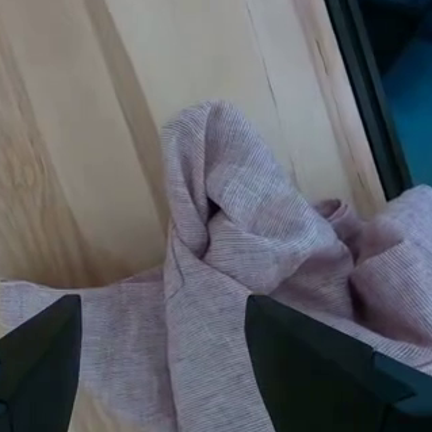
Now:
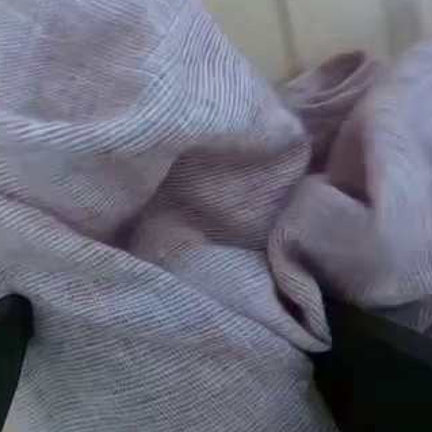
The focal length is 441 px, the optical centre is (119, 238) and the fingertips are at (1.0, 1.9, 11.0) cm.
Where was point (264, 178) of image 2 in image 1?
[333, 272]
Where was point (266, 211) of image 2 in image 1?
[337, 288]
